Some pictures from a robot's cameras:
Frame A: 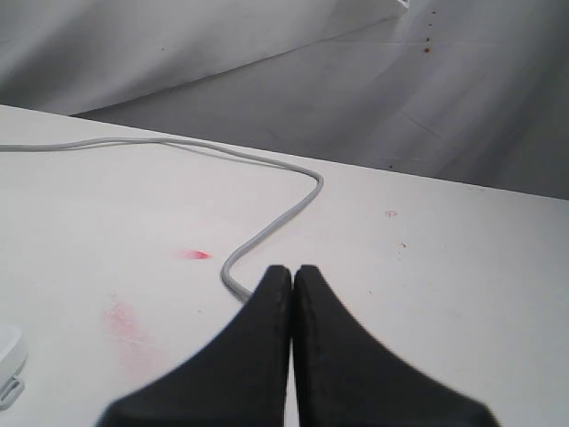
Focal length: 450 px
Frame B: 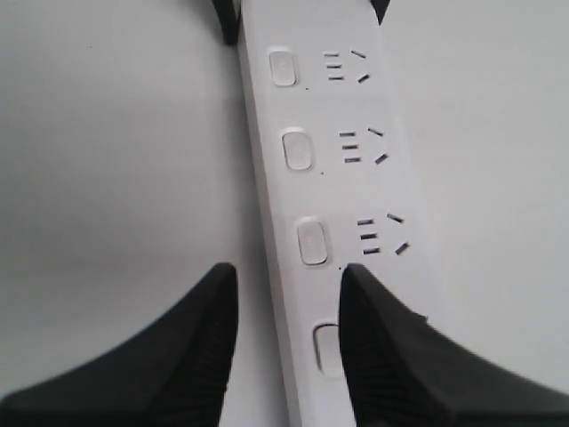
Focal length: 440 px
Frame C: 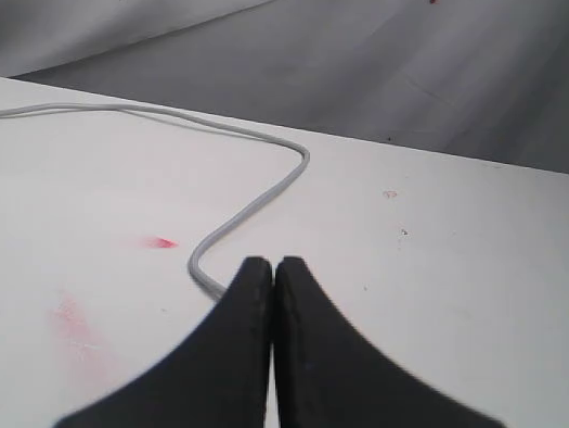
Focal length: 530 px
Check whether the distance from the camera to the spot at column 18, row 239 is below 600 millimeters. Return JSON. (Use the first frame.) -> {"answer": true}
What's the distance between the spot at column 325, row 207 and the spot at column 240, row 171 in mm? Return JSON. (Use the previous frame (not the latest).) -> {"answer_mm": 52}
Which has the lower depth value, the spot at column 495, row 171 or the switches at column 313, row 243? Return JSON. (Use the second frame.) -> {"answer": "switches at column 313, row 243"}
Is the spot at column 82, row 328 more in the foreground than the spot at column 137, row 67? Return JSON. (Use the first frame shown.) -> {"answer": true}
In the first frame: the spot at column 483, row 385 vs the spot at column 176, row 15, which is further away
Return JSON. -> {"answer": "spot at column 176, row 15"}
